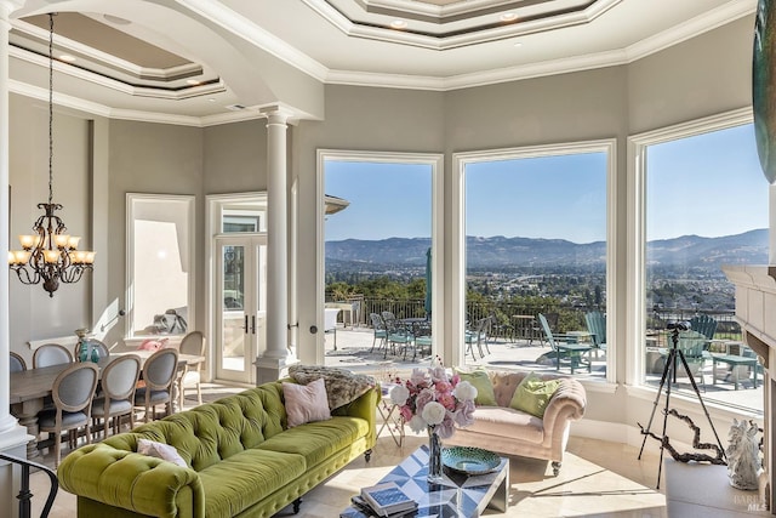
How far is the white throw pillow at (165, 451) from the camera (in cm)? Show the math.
Edges: (137, 445), (185, 461)
True span ≈ 28.0 cm
Apparent span = √((185 - 137)² + (461 - 445)²) = 51 px
Focal length ≈ 560 px
Depth = focal length × true span / apparent span = 560 × 28.0 / 51 = 307.5 cm
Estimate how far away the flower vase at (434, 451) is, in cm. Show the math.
Edges: (435, 426), (435, 483)
True span ≈ 34.3 cm
Apparent span = 483 - 426 = 57 px
Depth = focal length × true span / apparent span = 560 × 34.3 / 57 = 337.0 cm
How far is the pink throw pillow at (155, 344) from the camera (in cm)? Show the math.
Edges: (139, 346), (168, 344)
True span ≈ 34.1 cm
Apparent span = √((168 - 139)² + (346 - 344)²) = 29 px
Depth = focal length × true span / apparent span = 560 × 34.1 / 29 = 658.5 cm
